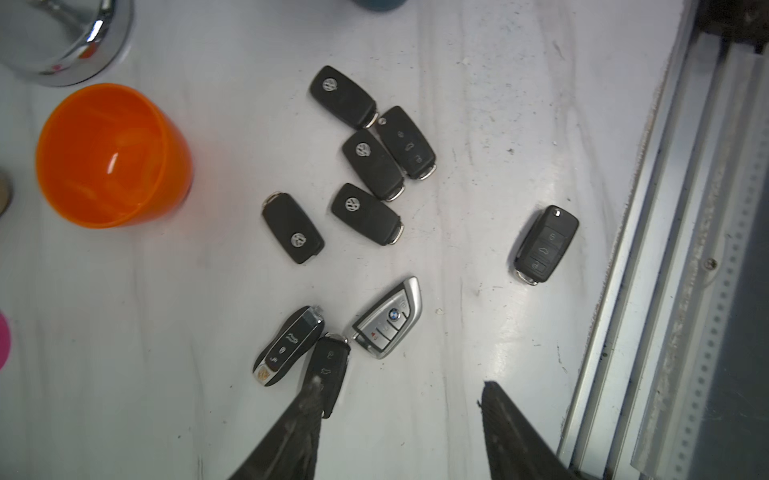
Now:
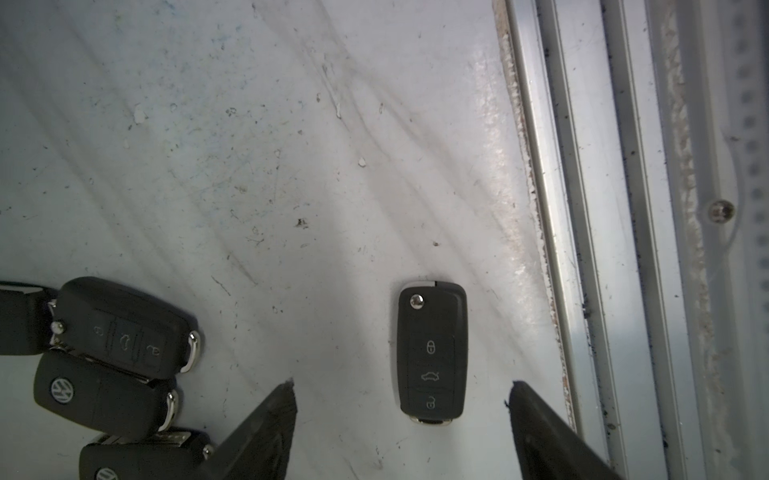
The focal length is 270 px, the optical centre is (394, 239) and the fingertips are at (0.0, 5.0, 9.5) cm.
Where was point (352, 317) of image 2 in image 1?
[509, 208]
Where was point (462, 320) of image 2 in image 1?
[572, 235]
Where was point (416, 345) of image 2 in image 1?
[545, 232]
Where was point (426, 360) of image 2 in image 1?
[546, 241]
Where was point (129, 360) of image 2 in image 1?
[404, 155]
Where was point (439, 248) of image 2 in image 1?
[569, 202]
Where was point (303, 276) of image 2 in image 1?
[496, 175]
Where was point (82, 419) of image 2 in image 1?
[362, 169]
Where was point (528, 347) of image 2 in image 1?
[587, 276]
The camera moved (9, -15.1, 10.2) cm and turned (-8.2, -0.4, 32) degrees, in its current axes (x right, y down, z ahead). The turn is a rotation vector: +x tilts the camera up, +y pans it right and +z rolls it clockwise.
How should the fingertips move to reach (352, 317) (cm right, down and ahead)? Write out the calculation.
Same point in image 1: (509, 208)
Lens distortion: small
Without the rotation = (509, 208) rotated by (8.2, 0.4, -32) degrees = (470, 110)
Parallax in y = 110 - 317 = -207 px
Pixels from centre = 110 - 239 = -129 px
Depth = (focal length · move down - pixels from centre · move ahead) / parallax = (270 · (-15.1) - (-129) · 10.2) / (-207) = (-4077 - (-1315.8)) / (-207) = -2761.2 / (-207) = 13.3 cm
Right of the camera ≈ -2.1 cm
Down from the camera ≈ 3.6 cm
Offset = (right, down, depth) - fingertips = (-2.1, 3.6, 13.3) - (0.0, 5.0, 9.5) = (-2.1, -1.4, 3.8) cm
Between the fingers? no
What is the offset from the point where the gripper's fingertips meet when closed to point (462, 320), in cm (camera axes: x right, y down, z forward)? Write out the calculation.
Same point in image 1: (572, 235)
Lens distortion: small
Without the rotation = (572, 235) rotated by (8.2, 0.4, -32) degrees = (540, 99)
Parallax in y = 99 - 320 = -221 px
Pixels from centre = 99 - 239 = -140 px
Depth = (focal length · move down - pixels from centre · move ahead) / parallax = (270 · (-15.1) - (-140) · 10.2) / (-221) = (-4077 - (-1428)) / (-221) = -2649 / (-221) = 12.0 cm
Right of the camera ≈ 3.0 cm
Down from the camera ≈ 3.3 cm
Offset = (right, down, depth) - fingertips = (3.0, 3.3, 12.0) - (0.0, 5.0, 9.5) = (3.0, -1.7, 2.5) cm
Between the fingers? no
